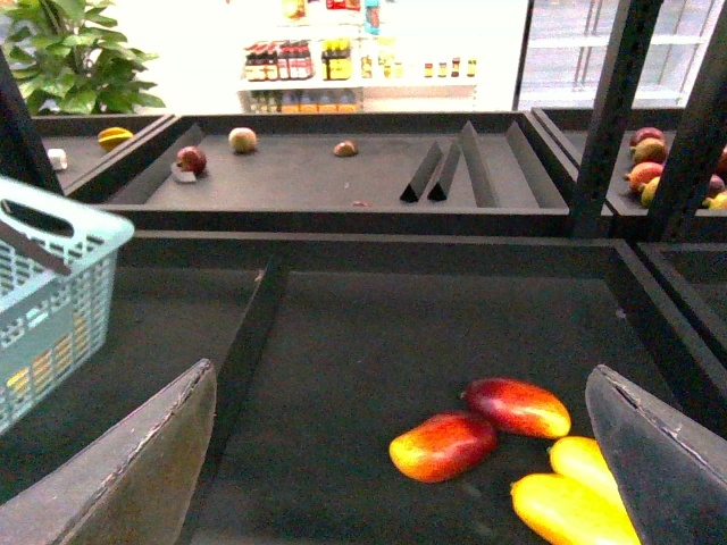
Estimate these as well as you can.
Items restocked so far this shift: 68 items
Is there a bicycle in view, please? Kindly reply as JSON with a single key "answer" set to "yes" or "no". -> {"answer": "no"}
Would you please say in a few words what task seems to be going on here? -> Picking fruit from a store display
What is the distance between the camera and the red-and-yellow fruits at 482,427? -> 50.9 cm
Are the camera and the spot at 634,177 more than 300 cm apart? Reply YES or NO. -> NO
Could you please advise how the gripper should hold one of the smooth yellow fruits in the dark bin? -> Gently, without squeezing hard
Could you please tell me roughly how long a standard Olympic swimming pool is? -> 50 metres
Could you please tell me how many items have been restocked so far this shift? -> So far, 68 items have been restocked this shift.
